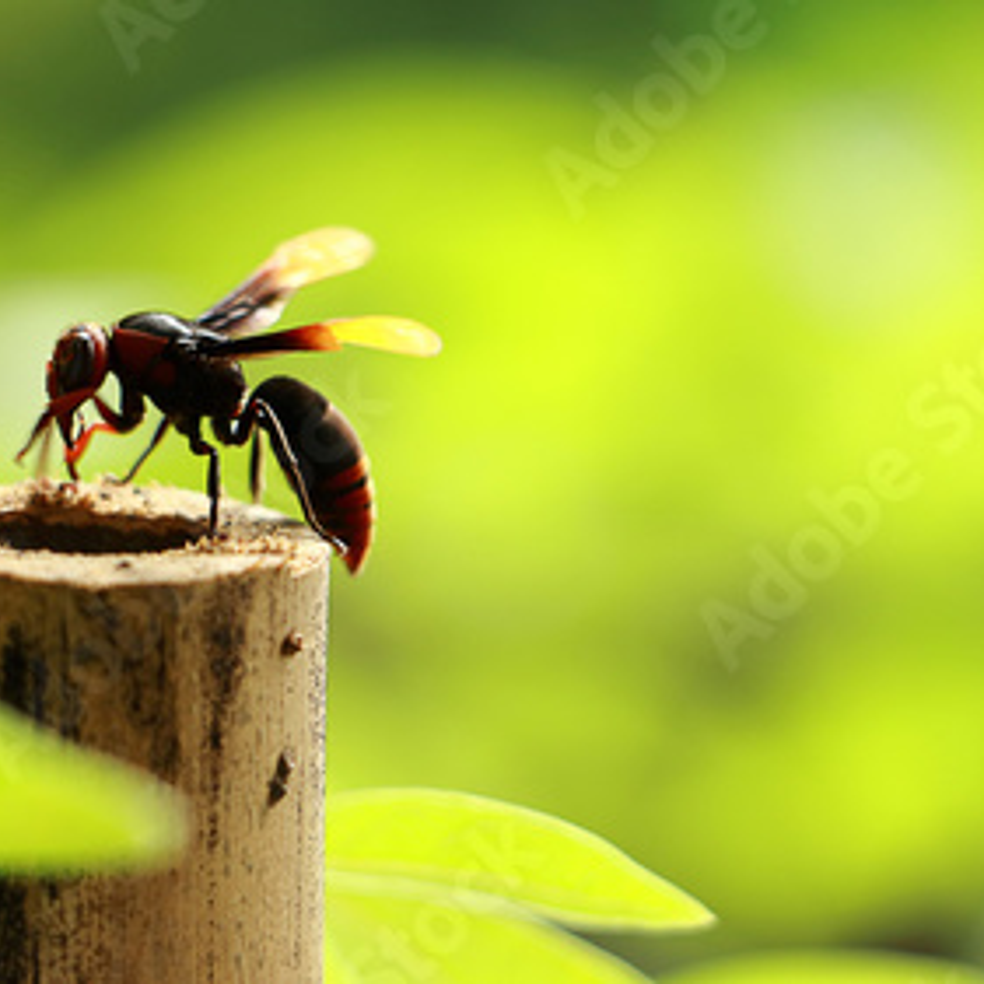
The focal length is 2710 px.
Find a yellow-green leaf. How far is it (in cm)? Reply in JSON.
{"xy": [495, 859], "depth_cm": 13.6}
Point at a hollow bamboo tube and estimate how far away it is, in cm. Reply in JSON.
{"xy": [141, 702], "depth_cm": 11.9}
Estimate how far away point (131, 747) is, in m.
0.120
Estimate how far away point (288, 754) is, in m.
0.124
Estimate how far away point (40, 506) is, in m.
0.138
